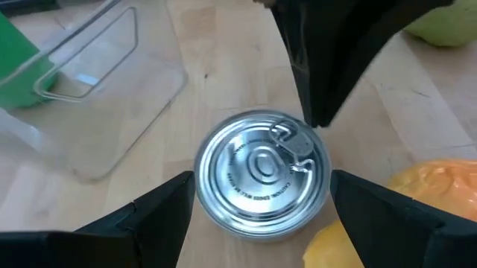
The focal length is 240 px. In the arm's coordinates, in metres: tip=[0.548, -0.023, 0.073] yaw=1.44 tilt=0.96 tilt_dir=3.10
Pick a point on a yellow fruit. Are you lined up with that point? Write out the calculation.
Yellow fruit: at (425, 194)
Going straight down, the gripper lands at: (266, 203)
Error right in the image ≈ 0.077 m
Error up in the image ≈ -0.004 m
Image right, in the arm's axes = (cos(yaw), sin(yaw)) = (cos(1.44), sin(1.44)) = (0.130, 0.991)
Image up, in the arm's axes = (-sin(yaw), cos(yaw)) = (-0.991, 0.130)
Move = error right * image right + error up * image up = 0.077 * (0.130, 0.991) + (-0.004) * (-0.991, 0.130) = (0.014, 0.076) m
Goal = tip + move = (0.548, -0.023) + (0.014, 0.076) = (0.562, 0.053) m
Length of the move = sqrt(0.014^2 + 0.076^2) = 0.077 m
Lined up (within 0.02 m)? 0.077 >= 0.02, so no
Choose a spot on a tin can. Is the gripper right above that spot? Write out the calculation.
Tin can: at (262, 173)
Going straight down, the gripper lands at: (266, 203)
Error right in the image ≈ 0.000 m
Error up in the image ≈ 0.018 m
Image right, in the arm's axes = (cos(yaw), sin(yaw)) = (cos(1.44), sin(1.44)) = (0.130, 0.991)
Image up, in the arm's axes = (-sin(yaw), cos(yaw)) = (-0.991, 0.130)
Move = error right * image right + error up * image up = 0.000 * (0.130, 0.991) + 0.018 * (-0.991, 0.130) = (-0.018, 0.002) m
Goal = tip + move = (0.548, -0.023) + (-0.018, 0.002) = (0.530, -0.021) m
Length of the move = sqrt((-0.018)^2 + 0.002^2) = 0.018 m
Lined up (within 0.02 m)? 0.018 < 0.02, so yes
